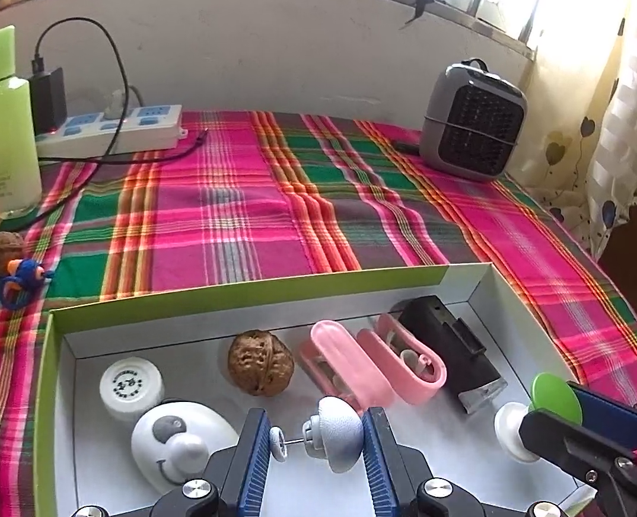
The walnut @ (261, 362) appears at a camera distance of 13.9 cm.
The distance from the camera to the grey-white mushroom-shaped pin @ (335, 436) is 10.1 cm.
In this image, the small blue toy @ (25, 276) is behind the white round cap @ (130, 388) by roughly 3.6 cm.
